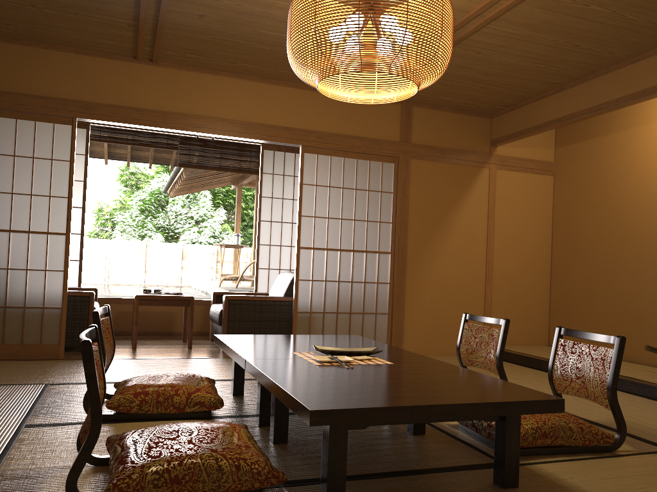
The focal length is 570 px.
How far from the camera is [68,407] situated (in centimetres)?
305

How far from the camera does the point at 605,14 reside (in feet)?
11.8

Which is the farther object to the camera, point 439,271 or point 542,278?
point 542,278

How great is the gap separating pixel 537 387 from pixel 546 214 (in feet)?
8.35

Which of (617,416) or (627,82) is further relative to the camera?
(627,82)

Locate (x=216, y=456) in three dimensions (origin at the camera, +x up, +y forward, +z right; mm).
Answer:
(-674, 1924, -379)

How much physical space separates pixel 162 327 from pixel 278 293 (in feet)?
5.05

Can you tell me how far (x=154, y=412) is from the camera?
2.87m

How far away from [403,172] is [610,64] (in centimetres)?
197

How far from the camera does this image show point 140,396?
285 cm

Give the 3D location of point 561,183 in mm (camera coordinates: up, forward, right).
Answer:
(789, 6071, 2489)

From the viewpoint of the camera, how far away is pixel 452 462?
2.43 meters

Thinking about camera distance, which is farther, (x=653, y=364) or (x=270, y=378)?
(x=653, y=364)

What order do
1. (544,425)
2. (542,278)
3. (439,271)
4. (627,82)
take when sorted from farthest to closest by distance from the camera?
(542,278), (439,271), (627,82), (544,425)

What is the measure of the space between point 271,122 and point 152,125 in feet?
3.37

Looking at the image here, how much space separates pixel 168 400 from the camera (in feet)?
9.42

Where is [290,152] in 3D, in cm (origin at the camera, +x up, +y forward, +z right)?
(128, 694, -47)

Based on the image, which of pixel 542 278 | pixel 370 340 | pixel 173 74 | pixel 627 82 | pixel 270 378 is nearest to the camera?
pixel 270 378

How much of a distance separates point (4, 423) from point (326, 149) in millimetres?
3526

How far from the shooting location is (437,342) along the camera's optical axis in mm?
5679

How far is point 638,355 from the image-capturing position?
5070mm

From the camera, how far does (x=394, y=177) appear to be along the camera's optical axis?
556cm

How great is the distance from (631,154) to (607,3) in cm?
217
